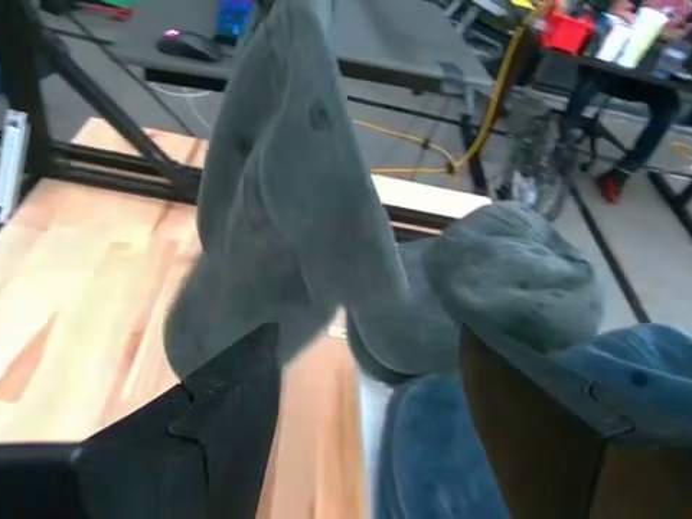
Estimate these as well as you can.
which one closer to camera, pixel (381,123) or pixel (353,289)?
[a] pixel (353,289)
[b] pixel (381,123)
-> a
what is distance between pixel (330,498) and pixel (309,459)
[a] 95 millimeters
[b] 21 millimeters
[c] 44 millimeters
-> c
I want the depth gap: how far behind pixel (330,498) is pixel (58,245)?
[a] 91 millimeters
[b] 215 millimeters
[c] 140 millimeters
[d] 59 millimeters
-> c
